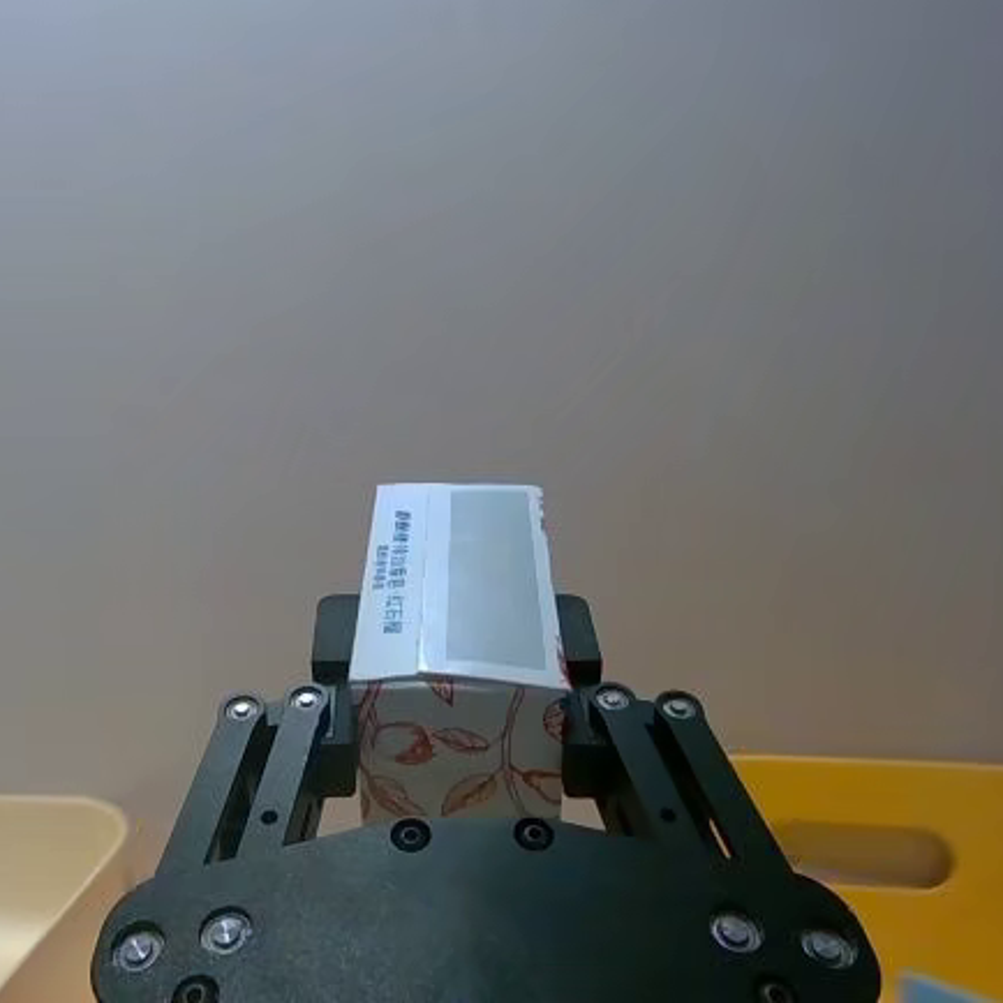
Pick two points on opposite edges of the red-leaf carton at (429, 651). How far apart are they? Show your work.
Real span ≈ 3.4 cm
Edge pixels: (353, 653), (559, 648)
Span in pixels = √((559 − 353)² + (653 − 648)²) = 206 px
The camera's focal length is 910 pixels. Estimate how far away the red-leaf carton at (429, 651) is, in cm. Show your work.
Depth = focal length × real span ÷ span in pixels = 910 × 3.4 ÷ 206 = 15.0 cm
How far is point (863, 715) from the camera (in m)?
0.407
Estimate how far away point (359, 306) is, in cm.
44.1
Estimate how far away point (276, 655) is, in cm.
47.0
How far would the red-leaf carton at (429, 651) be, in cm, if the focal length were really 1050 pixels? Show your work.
Depth = focal length × real span ÷ span in pixels = 1050 × 3.4 ÷ 206 = 17.3 cm
